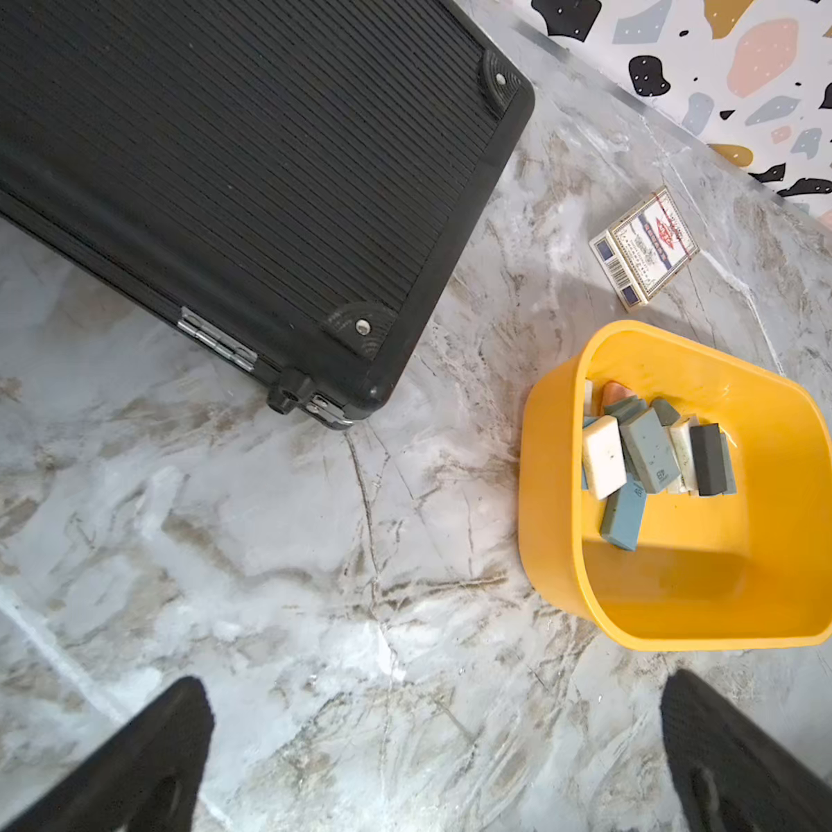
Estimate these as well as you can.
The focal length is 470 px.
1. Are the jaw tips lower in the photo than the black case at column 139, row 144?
yes
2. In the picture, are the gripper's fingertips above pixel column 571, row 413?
no
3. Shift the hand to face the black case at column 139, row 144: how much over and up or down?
left: 0.106 m; up: 0.099 m
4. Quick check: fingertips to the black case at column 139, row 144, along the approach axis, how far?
0.130 m
